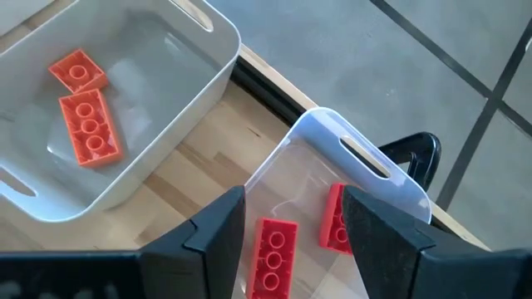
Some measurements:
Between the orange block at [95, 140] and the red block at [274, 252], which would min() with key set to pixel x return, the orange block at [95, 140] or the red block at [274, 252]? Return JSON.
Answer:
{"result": "the orange block"}
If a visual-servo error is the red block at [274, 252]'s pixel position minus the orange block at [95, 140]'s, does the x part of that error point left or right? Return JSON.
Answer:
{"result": "right"}
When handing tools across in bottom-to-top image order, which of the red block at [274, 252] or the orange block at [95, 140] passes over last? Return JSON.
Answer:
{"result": "the orange block"}
